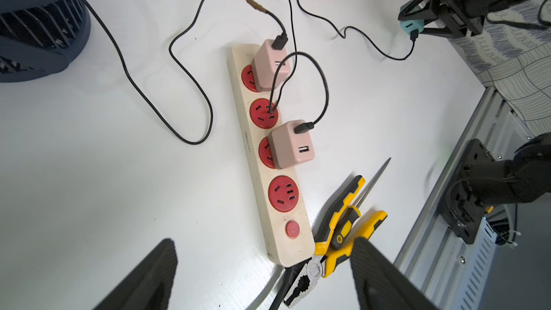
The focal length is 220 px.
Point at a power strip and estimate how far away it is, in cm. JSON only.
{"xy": [294, 251], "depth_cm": 23.0}
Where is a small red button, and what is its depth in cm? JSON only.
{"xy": [292, 230], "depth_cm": 23.4}
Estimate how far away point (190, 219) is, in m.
0.230
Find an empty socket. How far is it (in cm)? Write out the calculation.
Pixel: (284, 194)
Edges: (268, 197), (298, 190)
Span in the image = √((298 - 268)² + (197 - 190)²) = 31 px
Real span ≈ 3.5 cm
Distance from the camera = focal length · real span / span in the image = 220 · 3.5 / 31 = 24.8 cm
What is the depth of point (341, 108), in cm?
34.8
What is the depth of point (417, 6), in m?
0.400
